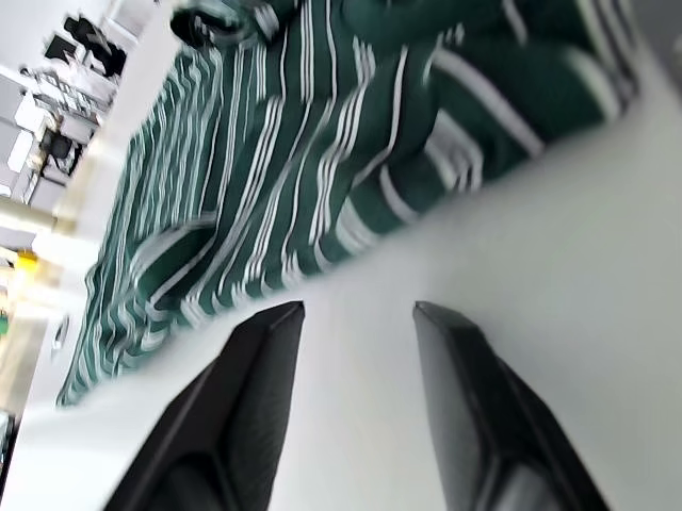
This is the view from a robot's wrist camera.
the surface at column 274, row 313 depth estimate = 84mm
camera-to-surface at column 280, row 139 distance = 178mm
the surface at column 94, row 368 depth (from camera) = 268mm
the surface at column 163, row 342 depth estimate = 213mm
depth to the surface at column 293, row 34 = 196mm
